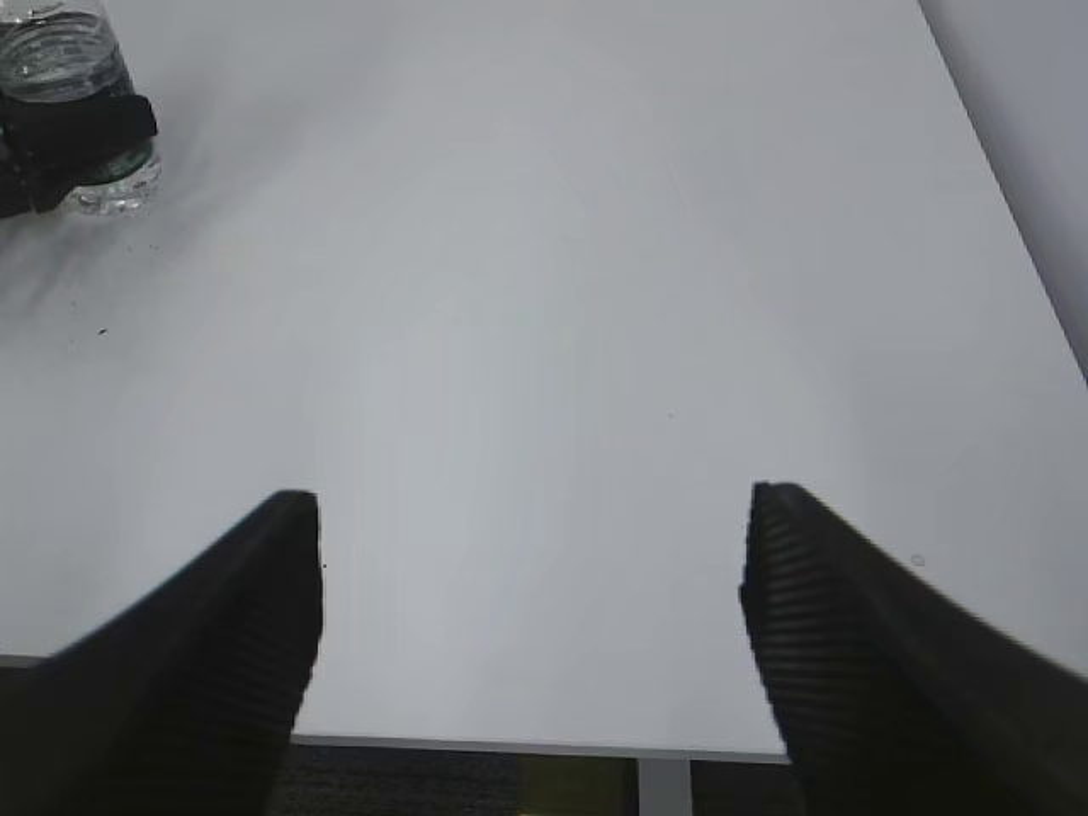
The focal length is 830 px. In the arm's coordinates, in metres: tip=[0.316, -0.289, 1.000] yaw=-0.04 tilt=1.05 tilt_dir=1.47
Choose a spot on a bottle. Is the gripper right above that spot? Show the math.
Bottle: pixel (58, 46)
Where the gripper would land: (471, 815)
Offset right in the image ≈ -0.208 m
Offset up in the image ≈ 0.315 m
Image right, in the arm's axes = (cos(yaw), sin(yaw)) = (cos(-0.04), sin(-0.04)) = (0.999, -0.040)
Image up, in the arm's axes = (-sin(yaw), cos(yaw)) = (0.040, 0.999)
Move = offset right × image right + offset up × image up = -0.208 × (0.999, -0.040) + 0.315 × (0.040, 0.999) = (-0.195, 0.323) m
Goal = tip + move = (0.316, -0.289) + (-0.195, 0.323) = (0.121, 0.034) m
Length of the move = √((-0.195)² + 0.323²) = 0.377 m
Lined up (within 0.02 m)? 0.377 ≥ 0.02, so no
